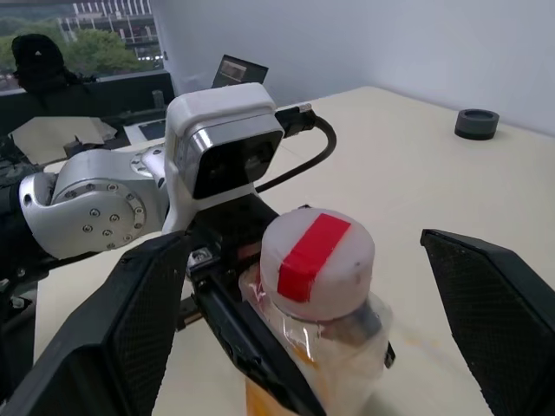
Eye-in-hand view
### What's the camera depth reading for the cap at x=316, y=263 (cm)? Leave out the unit.
11.3

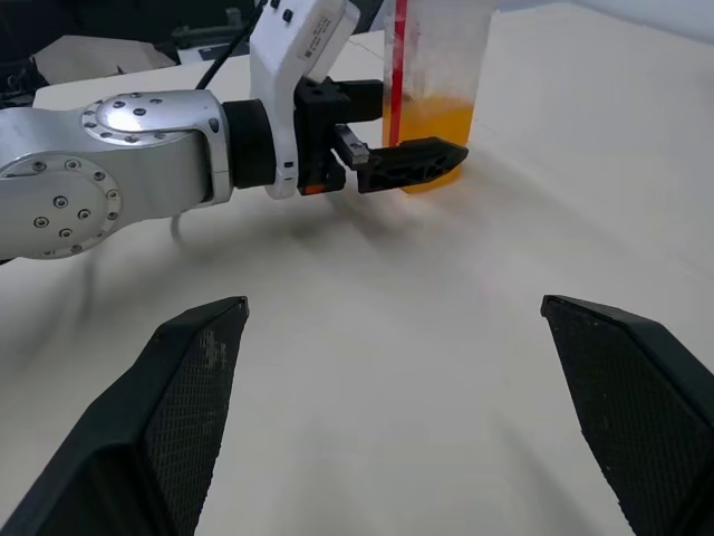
### What's the camera depth reading for the spot at x=150, y=193 (cm)? Leave out the unit.
22.7

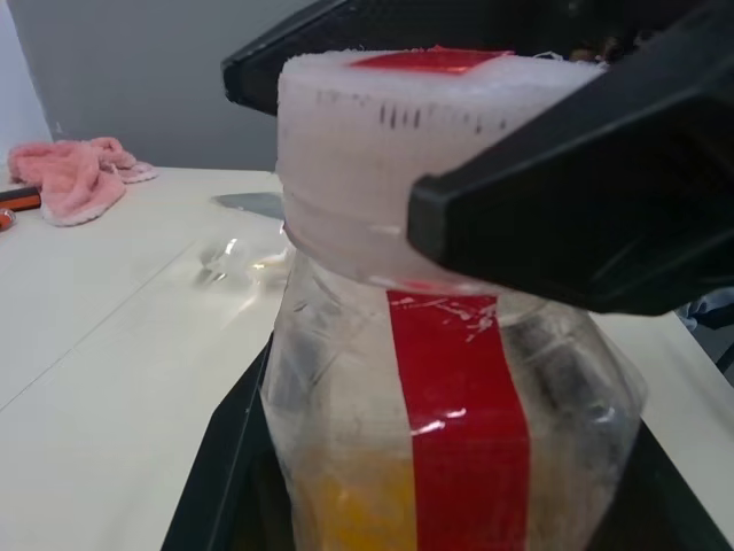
### What's the camera depth reading for the faint glint at x=225, y=258 (cm)? Leave out the unit.
40.3

